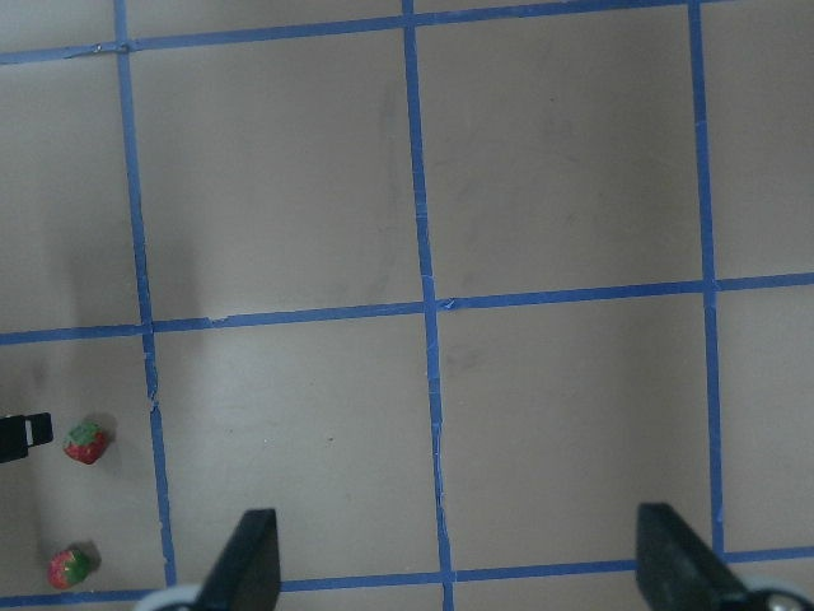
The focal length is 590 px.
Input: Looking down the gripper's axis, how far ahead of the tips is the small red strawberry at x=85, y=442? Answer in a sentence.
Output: The approach depth from the fingertips to the small red strawberry at x=85, y=442 is about 32.5 centimeters.
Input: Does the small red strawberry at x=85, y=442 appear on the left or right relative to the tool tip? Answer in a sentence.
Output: To reach the small red strawberry at x=85, y=442, the hand has to go left.
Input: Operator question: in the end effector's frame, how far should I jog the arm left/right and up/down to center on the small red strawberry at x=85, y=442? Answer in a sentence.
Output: The alignment correction needed for the small red strawberry at x=85, y=442 in the gripper's own frame is 28.8 centimeters to the left and 9.0 centimeters down.
